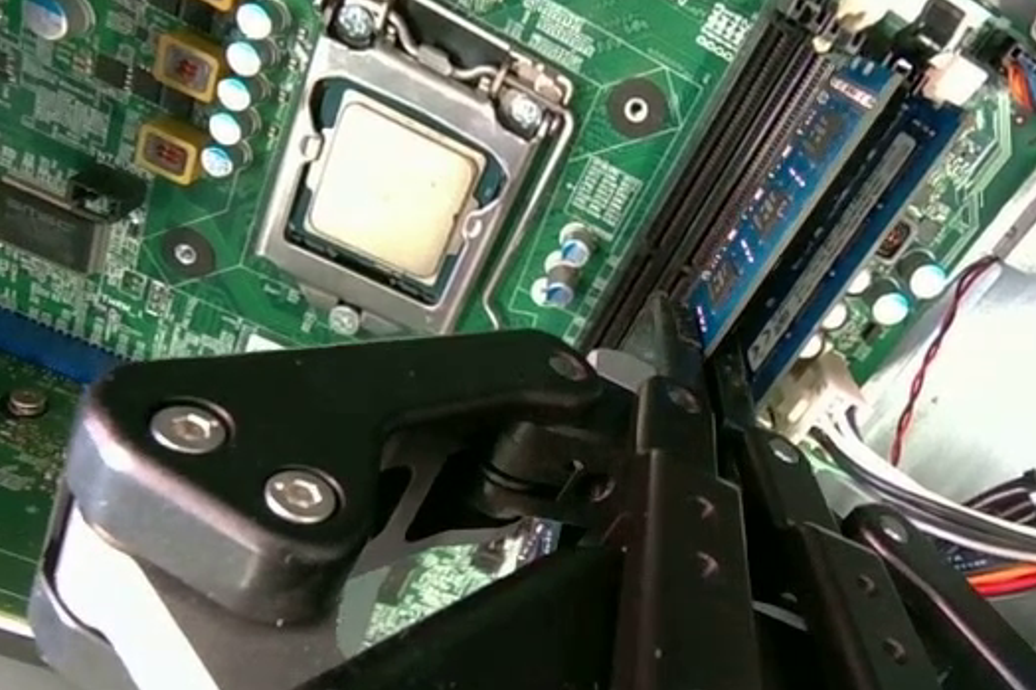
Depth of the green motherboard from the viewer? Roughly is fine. approx. 15 cm
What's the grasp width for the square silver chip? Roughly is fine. approx. 3 cm
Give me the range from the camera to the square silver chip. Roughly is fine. approx. 16 cm
